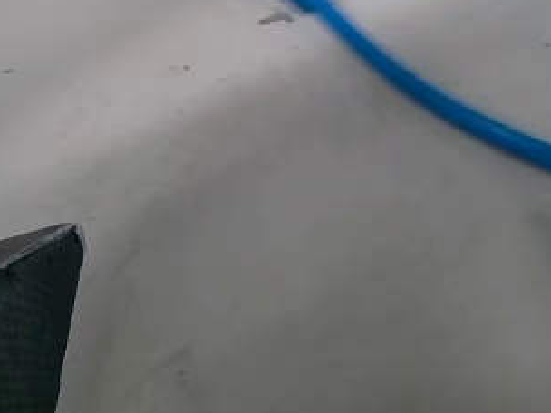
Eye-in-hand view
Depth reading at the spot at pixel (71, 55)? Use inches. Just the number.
6.5
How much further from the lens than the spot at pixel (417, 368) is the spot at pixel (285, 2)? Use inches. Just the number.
2.3
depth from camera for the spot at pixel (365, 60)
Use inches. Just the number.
6.1
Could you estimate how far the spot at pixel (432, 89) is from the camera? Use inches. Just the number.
5.7
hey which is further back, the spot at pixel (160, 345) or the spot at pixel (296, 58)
spot at pixel (296, 58)
